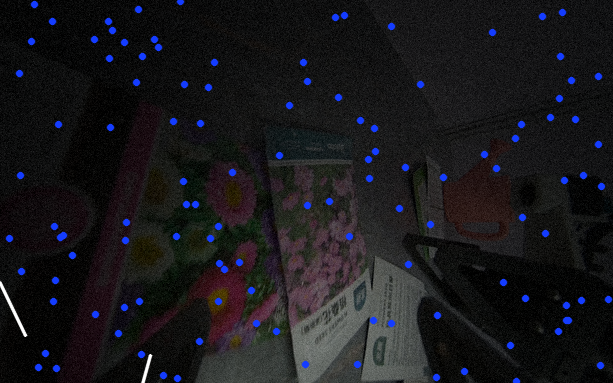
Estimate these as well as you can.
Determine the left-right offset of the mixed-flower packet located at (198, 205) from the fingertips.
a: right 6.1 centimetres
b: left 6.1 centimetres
b
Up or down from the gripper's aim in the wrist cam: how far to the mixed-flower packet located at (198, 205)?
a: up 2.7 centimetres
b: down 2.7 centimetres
a
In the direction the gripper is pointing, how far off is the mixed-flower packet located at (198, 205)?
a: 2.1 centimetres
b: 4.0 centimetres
b
